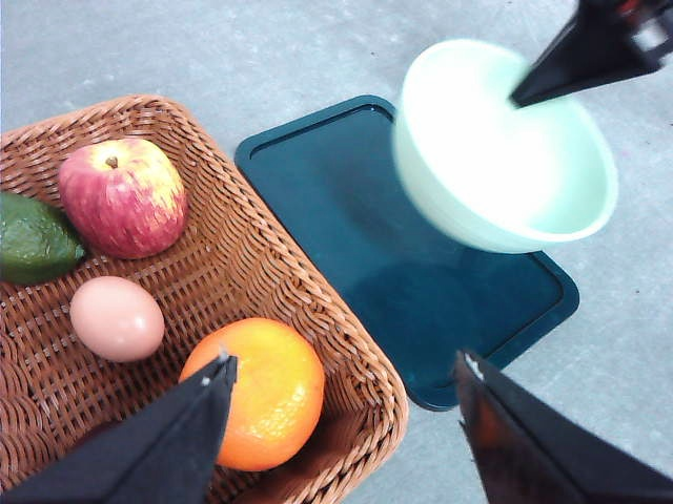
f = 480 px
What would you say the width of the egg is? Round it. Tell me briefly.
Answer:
About 0.06 m.
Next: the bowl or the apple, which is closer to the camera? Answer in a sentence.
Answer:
The apple is the nearer one.
